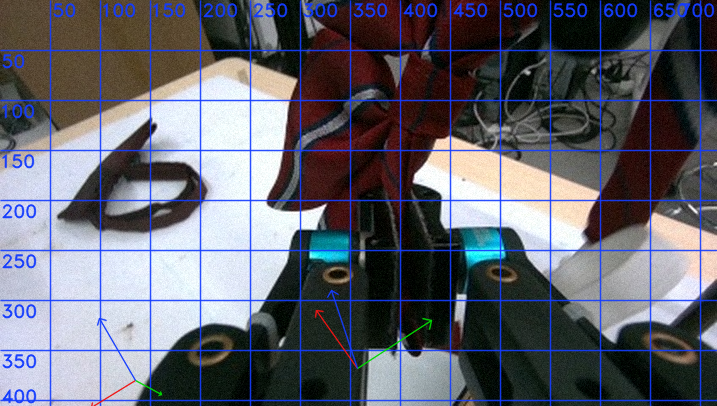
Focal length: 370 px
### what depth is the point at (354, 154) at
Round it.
The point at (354, 154) sits about 4 inches away.

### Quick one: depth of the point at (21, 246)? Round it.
I'd say 12 inches.

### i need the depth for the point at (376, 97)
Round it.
It's 4 inches away.

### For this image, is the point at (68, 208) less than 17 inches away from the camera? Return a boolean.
True

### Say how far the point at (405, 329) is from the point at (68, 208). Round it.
Close to 13 inches.

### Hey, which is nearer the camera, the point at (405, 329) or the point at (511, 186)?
The point at (405, 329) is nearer the lens.

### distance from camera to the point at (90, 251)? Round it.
Approximately 11 inches.

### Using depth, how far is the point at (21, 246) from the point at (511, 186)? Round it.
About 16 inches apart.

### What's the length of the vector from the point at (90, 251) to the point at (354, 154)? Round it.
I get 11 inches.

